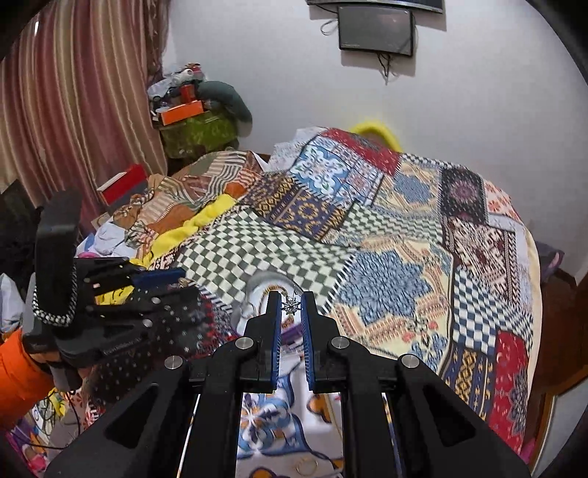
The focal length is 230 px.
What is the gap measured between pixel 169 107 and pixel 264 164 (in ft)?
3.170

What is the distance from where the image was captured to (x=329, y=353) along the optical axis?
0.248 feet

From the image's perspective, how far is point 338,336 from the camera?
81 mm

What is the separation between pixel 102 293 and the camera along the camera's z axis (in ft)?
0.526

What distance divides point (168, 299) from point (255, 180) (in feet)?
2.758

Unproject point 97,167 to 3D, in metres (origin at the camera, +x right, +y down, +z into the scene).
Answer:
(-1.374, -0.549, 1.153)

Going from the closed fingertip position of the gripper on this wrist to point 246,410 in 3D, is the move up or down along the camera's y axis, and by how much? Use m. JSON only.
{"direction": "down", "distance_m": 0.118}

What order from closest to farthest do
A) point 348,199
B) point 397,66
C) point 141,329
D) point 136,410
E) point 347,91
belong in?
point 136,410, point 141,329, point 348,199, point 397,66, point 347,91

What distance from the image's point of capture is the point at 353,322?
0.261m

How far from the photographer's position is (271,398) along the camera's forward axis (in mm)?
177

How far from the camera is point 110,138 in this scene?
1183mm

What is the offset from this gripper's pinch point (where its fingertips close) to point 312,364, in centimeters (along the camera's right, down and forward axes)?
(0.8, 0.7, -5.7)

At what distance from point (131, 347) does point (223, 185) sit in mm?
858

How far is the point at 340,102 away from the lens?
3.721 ft

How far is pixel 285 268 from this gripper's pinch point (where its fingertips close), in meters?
0.212

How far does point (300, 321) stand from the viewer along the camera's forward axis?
9.61 inches

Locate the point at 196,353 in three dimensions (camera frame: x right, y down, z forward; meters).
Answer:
(-0.113, 0.139, 0.248)

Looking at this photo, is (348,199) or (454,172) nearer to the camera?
(348,199)

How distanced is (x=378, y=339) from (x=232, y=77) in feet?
5.911

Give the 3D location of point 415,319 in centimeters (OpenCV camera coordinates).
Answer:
(15.3, 9.0, 22.6)

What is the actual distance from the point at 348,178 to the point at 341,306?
1.133 ft

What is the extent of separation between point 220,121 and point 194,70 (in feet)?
1.601

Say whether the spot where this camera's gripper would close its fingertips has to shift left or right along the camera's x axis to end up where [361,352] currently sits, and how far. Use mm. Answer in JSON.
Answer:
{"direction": "right", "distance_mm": 26}

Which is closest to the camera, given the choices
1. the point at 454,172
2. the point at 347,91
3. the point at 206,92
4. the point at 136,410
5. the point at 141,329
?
the point at 136,410

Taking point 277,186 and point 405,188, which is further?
point 405,188

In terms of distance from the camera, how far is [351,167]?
0.544 meters

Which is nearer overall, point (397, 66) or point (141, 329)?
point (141, 329)
